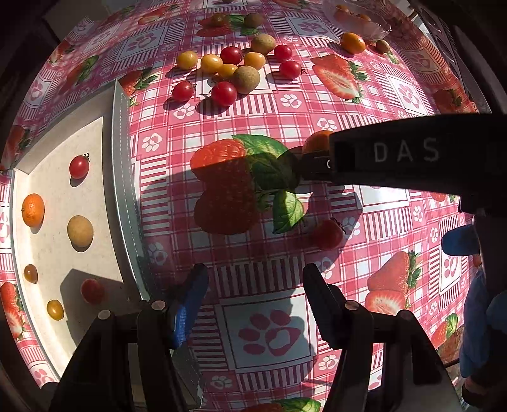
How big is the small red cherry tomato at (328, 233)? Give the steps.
Real size ≈ 2.3 cm
Edge pixels: (318, 248), (337, 222)
Size in the image = sqrt((337 - 318)^2 + (248 - 222)^2) = 32 px
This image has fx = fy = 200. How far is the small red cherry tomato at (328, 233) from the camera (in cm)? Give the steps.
Depth = focal length * real size / size in the image = 200 * 2.3 / 32 = 14.4 cm
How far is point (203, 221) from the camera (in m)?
0.141
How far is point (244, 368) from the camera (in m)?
0.129
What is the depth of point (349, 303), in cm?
7.4
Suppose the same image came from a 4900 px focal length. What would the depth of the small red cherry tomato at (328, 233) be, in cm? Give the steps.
Depth = focal length * real size / size in the image = 4900 * 2.3 / 32 = 352.2 cm
